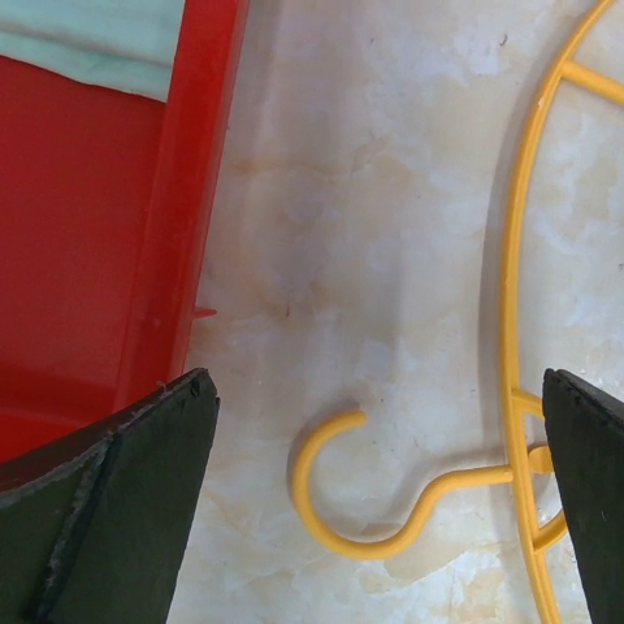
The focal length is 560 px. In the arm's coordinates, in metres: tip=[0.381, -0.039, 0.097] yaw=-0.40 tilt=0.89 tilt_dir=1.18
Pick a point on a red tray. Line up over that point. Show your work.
Red tray: at (18, 182)
Spot straight below the gripper: (380, 363)
Offset right in the picture ≈ -0.144 m
Offset up in the picture ≈ 0.071 m
Picture right, in the arm's axes = (cos(yaw), sin(yaw)) = (cos(-0.40), sin(-0.40)) = (0.921, -0.389)
Picture up, in the arm's axes = (-sin(yaw), cos(yaw)) = (0.389, 0.921)
Move = offset right * picture right + offset up * picture up = -0.144 * (0.921, -0.389) + 0.071 * (0.389, 0.921) = (-0.105, 0.121) m
Target = tip + move = (0.381, -0.039) + (-0.105, 0.121) = (0.276, 0.082) m
Distance to move = sqrt((-0.105)^2 + 0.121^2) = 0.160 m
Lined up already (within 0.02 m)? 0.160 >= 0.02, so no
